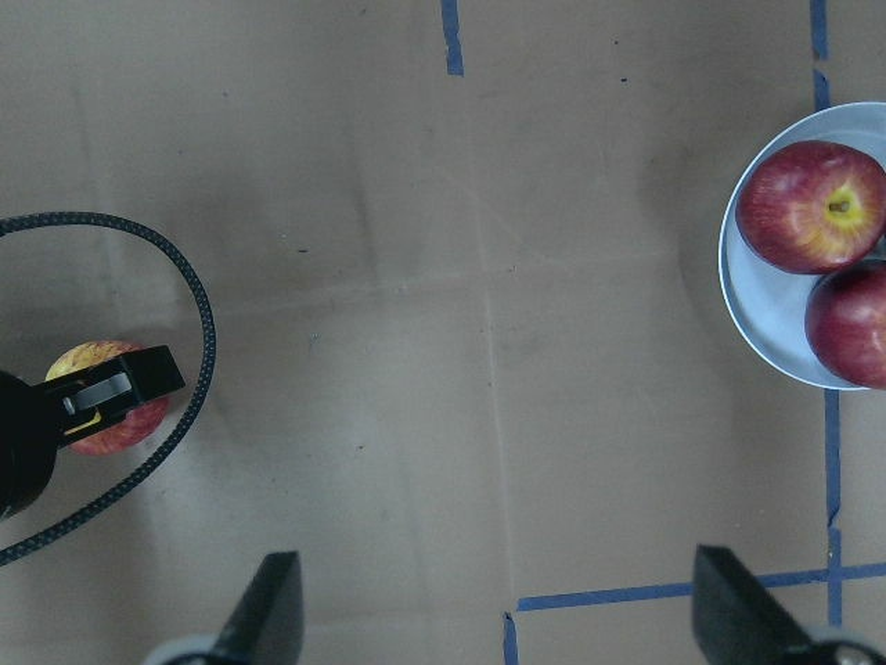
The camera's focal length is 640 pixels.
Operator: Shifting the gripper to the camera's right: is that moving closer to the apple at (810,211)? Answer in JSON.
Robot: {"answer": "yes"}
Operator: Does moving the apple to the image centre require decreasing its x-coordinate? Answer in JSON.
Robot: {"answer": "yes"}
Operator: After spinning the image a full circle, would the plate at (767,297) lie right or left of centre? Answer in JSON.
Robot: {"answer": "right"}
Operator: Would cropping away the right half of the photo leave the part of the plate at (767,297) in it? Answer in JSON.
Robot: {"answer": "no"}
